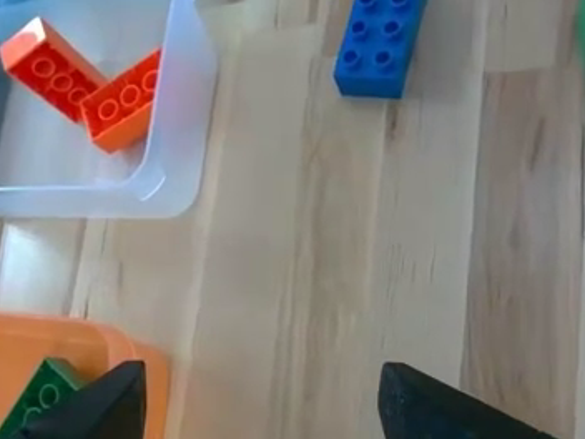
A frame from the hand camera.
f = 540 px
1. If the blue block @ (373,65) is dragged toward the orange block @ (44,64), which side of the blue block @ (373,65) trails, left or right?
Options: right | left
right
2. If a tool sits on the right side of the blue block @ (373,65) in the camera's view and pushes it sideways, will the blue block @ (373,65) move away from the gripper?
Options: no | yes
no
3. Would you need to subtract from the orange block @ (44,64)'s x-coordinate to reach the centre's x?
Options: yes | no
no
